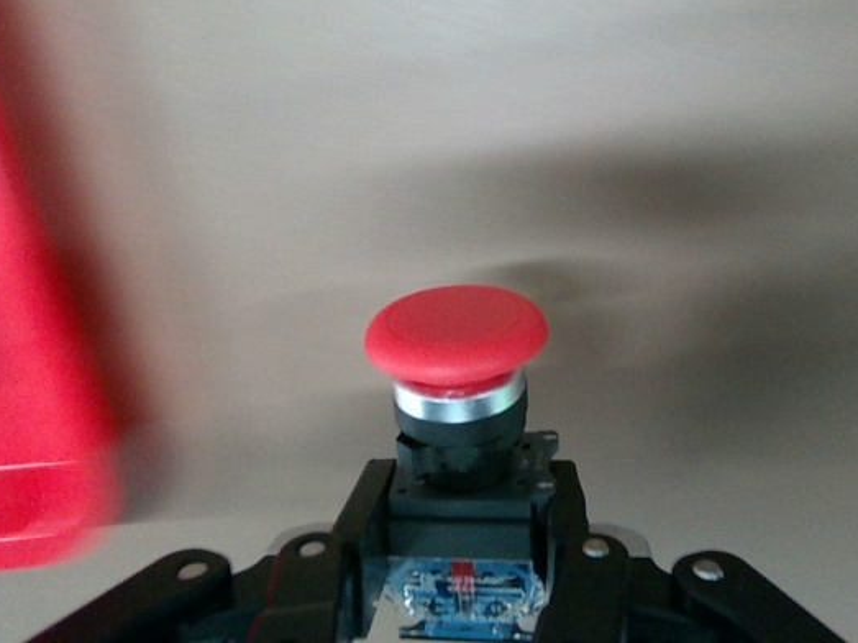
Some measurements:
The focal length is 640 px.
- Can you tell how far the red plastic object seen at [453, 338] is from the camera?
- Around 12.8 cm
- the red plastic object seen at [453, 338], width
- Around 3.7 cm
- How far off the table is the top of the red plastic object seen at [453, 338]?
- Around 8.5 cm
